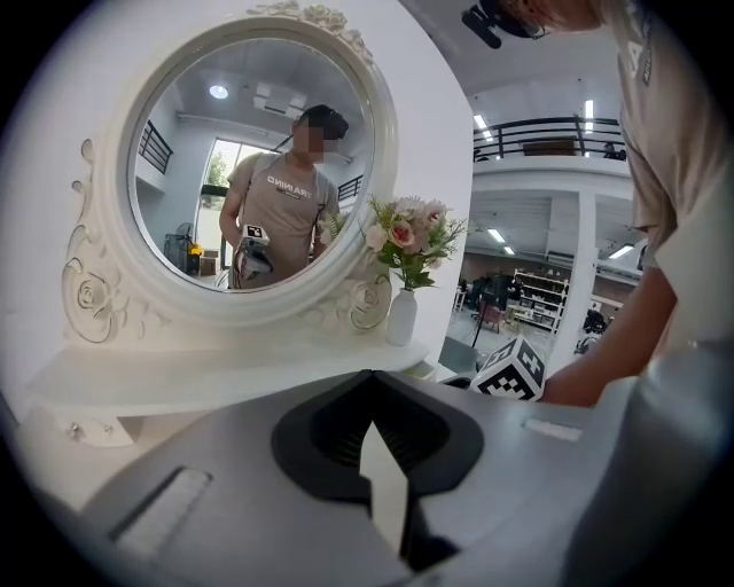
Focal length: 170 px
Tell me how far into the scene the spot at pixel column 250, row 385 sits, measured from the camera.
Around 18.4 cm.
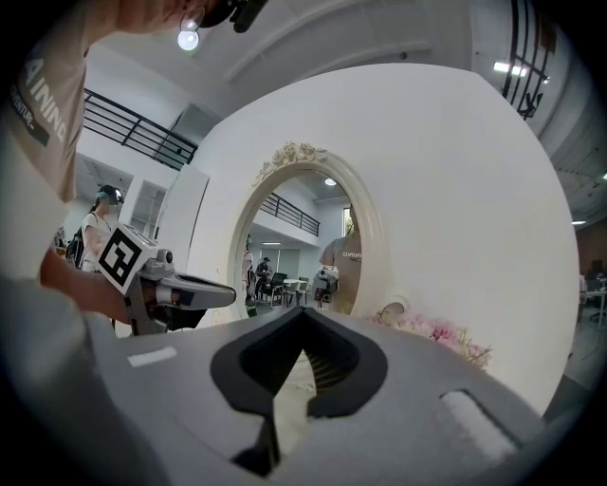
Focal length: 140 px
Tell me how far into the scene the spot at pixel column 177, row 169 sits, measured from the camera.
Around 205.1 cm.
